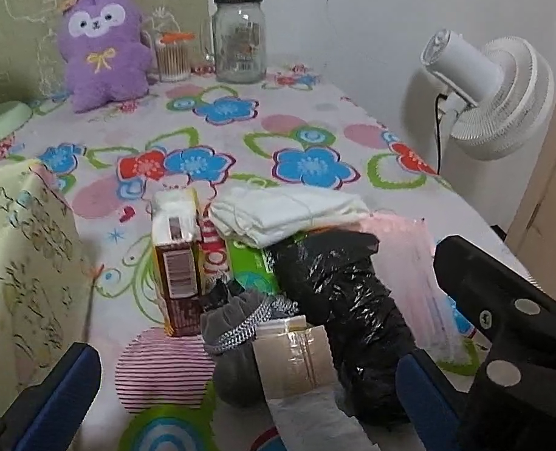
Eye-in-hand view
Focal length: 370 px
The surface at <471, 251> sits 10.1 centimeters from the camera.
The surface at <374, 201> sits 30.9 centimeters from the camera.
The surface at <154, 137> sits 40.1 centimeters from the camera.
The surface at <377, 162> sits 36.2 centimeters from the camera.
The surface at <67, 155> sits 37.4 centimeters from the camera.
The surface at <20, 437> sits 5.6 centimeters from the camera.
